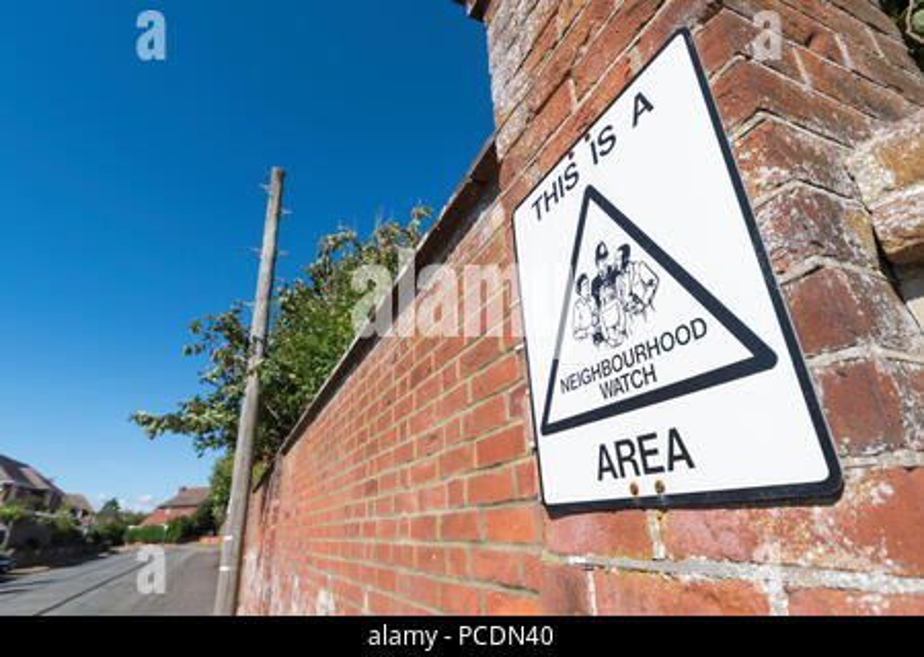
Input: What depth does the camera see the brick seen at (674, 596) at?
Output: about 22.2 in
